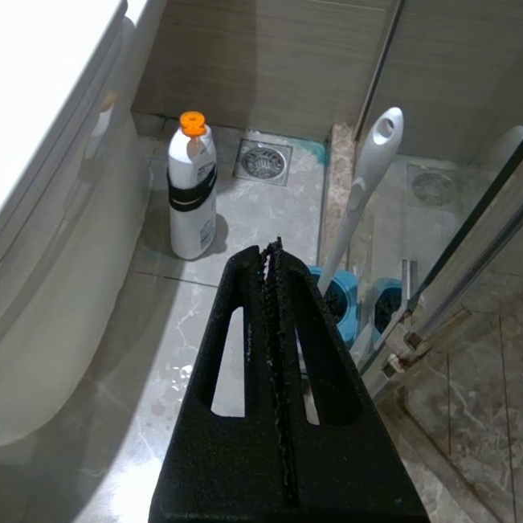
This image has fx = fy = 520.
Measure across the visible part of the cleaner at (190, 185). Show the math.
Actual size ≈ 6.4 cm
Edge pixels: (169, 185), (214, 185)
Apparent size = 214 − 169 = 45 px
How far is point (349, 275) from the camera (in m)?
0.638
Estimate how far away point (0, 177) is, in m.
0.371
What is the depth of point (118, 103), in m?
0.503
